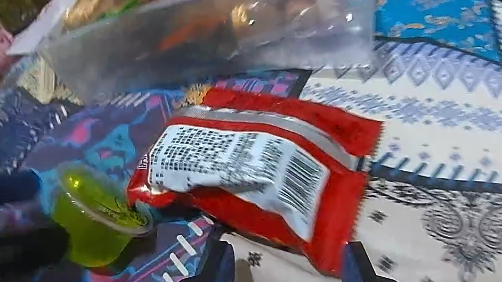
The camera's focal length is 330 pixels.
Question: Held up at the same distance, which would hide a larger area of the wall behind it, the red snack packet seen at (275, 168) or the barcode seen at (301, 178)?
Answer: The red snack packet

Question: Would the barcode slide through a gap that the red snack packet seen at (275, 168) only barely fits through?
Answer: Yes

